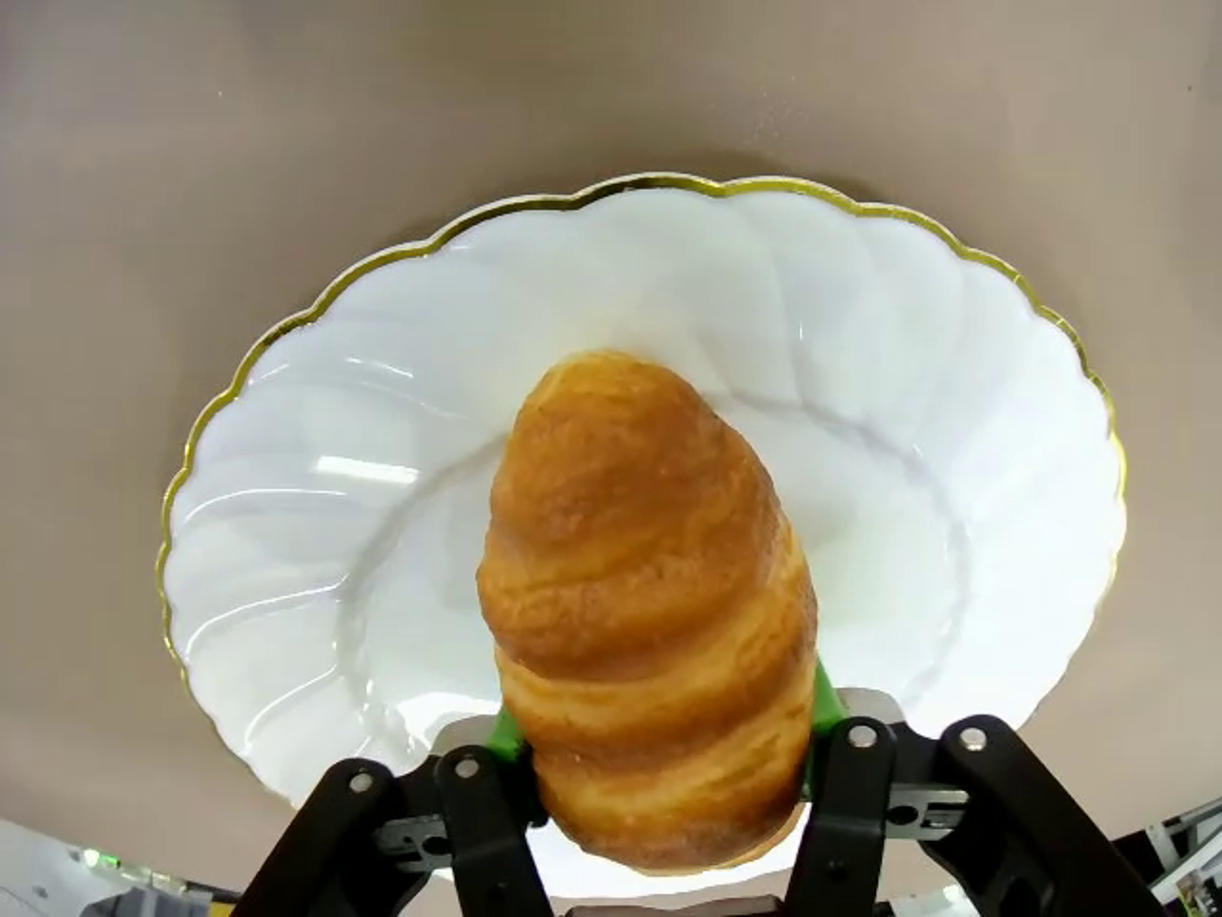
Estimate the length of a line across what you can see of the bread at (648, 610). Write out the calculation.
Physical size ≈ 5.0 cm
Edges: (497, 647), (805, 572)
Size in pixels = √((805 − 497)² + (647 − 572)²) = 317 px
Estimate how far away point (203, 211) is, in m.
0.09
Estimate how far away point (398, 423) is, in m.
0.10
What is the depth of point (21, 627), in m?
0.14
